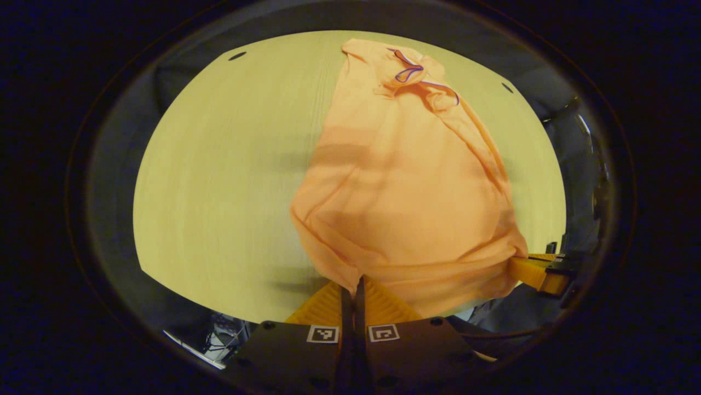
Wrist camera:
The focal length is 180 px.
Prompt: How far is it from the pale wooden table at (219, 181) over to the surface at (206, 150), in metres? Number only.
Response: 0.096

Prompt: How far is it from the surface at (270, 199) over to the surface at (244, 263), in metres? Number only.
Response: 0.113

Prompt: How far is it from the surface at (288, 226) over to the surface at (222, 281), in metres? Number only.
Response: 0.164

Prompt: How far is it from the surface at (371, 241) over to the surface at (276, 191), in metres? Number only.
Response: 0.145

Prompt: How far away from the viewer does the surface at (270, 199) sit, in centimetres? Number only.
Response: 21.7

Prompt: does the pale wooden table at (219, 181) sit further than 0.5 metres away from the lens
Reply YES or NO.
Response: NO

